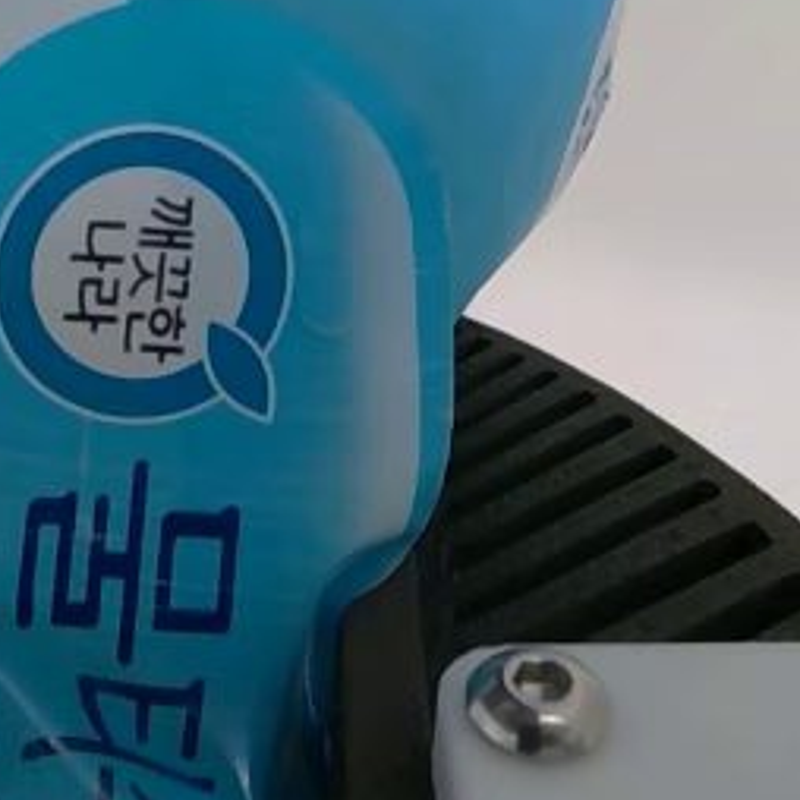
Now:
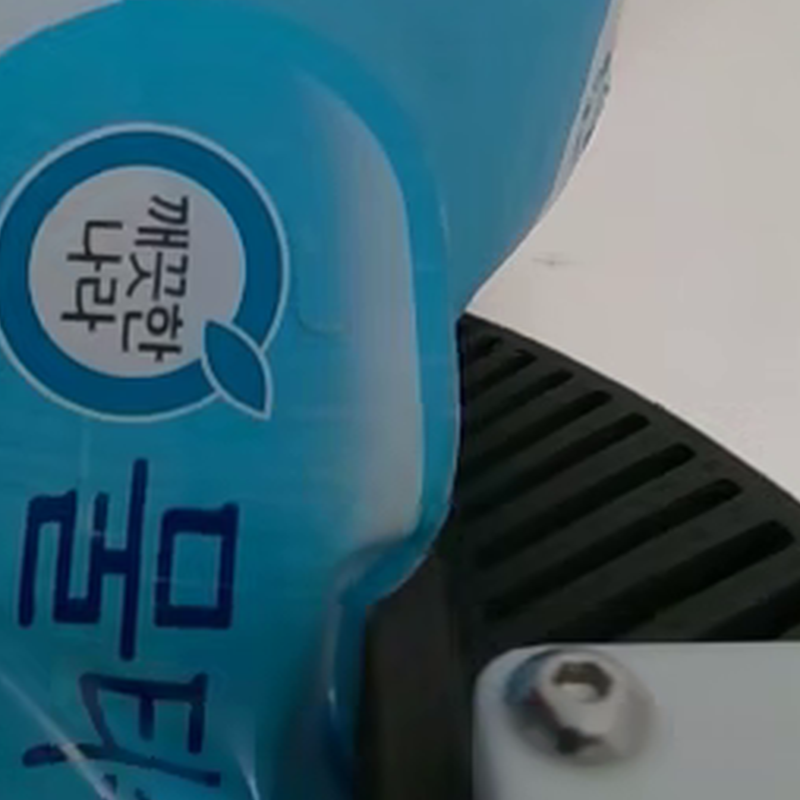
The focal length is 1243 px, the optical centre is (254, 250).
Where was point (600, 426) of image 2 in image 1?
on the gripper
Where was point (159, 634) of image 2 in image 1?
moved
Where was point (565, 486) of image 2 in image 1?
on the gripper
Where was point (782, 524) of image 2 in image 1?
on the gripper
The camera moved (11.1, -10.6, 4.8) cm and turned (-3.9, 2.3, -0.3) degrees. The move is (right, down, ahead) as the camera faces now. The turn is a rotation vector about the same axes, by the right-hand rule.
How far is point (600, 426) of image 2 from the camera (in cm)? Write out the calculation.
Match in image 1: it moves with the camera, so can't triangulate
Depth ≈ 9.3 cm
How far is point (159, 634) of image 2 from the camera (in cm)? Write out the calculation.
Match in image 1: it moved, so can't triangulate
Depth ≈ 8.0 cm
